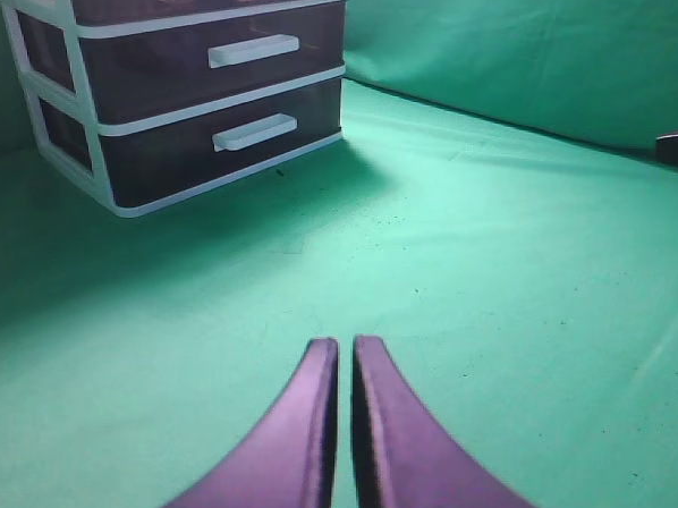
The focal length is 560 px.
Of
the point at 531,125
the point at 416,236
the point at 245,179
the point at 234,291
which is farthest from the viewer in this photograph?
the point at 531,125

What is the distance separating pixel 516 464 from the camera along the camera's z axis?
37.0 cm

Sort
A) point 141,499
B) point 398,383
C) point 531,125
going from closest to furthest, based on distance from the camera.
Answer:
point 398,383, point 141,499, point 531,125

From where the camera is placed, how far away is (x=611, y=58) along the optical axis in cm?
73.5

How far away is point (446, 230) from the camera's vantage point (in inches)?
24.06

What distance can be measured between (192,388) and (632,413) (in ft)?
1.04

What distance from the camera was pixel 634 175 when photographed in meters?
0.75

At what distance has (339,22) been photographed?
2.325 feet

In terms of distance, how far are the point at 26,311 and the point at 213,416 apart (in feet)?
0.67

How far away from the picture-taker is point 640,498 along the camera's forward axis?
0.35m

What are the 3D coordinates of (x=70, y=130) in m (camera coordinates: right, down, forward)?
(-0.298, -0.137, 0.619)

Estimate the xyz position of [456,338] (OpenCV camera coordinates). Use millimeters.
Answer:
(97, 70, 467)

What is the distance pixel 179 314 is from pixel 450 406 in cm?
23.5

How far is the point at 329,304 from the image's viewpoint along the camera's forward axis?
49.9 centimetres

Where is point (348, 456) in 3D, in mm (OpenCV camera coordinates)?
(2, 40, 112)

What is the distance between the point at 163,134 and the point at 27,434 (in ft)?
1.08

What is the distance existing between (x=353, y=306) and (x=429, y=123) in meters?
0.49

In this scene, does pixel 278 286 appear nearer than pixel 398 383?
No

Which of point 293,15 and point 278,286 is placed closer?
point 278,286

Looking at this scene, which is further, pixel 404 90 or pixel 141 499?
pixel 404 90

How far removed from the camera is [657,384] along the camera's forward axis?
43.3cm

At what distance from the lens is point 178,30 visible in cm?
55.5

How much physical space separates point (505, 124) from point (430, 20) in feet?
0.67
